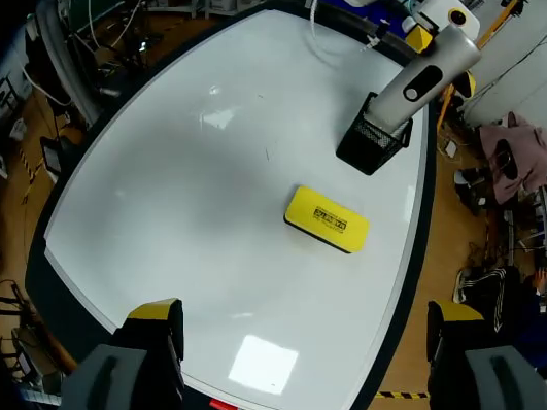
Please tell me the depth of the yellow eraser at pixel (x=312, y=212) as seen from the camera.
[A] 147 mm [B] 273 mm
[B] 273 mm
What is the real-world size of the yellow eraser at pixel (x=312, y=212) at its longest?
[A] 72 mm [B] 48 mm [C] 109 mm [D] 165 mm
[C] 109 mm
